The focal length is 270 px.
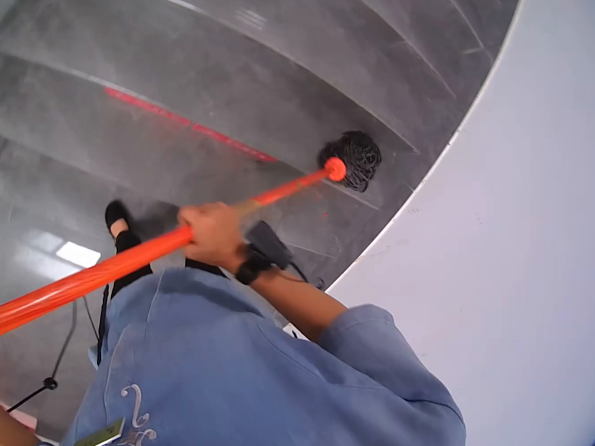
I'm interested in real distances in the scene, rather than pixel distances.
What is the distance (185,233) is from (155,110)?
61.8 centimetres

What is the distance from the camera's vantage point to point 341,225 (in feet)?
4.109

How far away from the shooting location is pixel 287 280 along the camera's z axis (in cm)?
37.3

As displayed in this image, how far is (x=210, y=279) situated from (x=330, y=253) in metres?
0.796

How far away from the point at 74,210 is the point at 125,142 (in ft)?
1.346

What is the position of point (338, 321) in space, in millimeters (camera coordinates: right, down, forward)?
(53, 121, 321)

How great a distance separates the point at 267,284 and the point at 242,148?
627 millimetres

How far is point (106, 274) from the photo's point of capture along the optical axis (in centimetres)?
22.8

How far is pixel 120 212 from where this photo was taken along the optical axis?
0.890 meters

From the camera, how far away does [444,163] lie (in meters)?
0.938

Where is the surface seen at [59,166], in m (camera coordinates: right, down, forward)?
(-0.839, -0.184, 0.686)

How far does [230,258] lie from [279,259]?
0.067m

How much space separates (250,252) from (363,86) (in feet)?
2.573

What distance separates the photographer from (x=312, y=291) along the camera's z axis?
0.378 meters

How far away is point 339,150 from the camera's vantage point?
37.88 inches

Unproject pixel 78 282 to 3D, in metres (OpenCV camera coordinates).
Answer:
(-0.211, 0.066, 0.202)

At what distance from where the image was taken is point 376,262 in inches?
43.20

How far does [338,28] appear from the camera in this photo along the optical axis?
2.477ft
